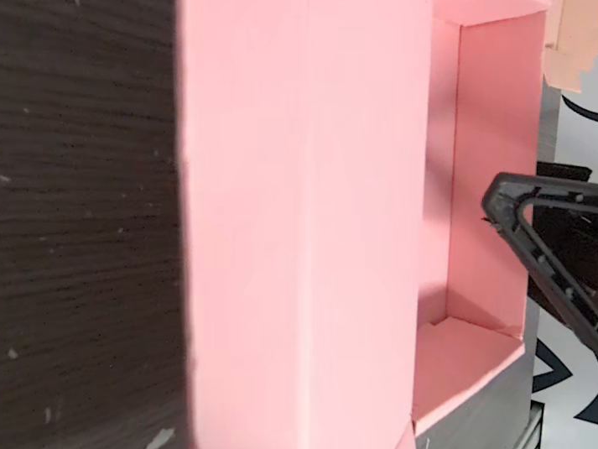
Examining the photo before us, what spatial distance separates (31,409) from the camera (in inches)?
4.59

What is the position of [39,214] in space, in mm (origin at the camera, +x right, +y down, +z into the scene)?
(-55, -2, 114)

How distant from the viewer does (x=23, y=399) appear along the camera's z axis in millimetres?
114

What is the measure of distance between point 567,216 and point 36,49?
21.5cm

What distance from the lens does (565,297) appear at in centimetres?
22.8

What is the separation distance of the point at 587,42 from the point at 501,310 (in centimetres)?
35.3

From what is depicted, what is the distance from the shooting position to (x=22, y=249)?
0.366 ft

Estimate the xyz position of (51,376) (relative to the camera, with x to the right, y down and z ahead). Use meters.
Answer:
(-0.055, 0.032, 0.120)

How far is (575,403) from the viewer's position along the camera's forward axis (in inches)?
27.52

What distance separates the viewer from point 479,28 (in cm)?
27.7

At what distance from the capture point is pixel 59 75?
4.54 inches

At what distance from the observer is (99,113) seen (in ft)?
0.410

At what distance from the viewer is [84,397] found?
0.128m

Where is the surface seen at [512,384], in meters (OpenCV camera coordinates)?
(0.201, 0.144, 0.556)
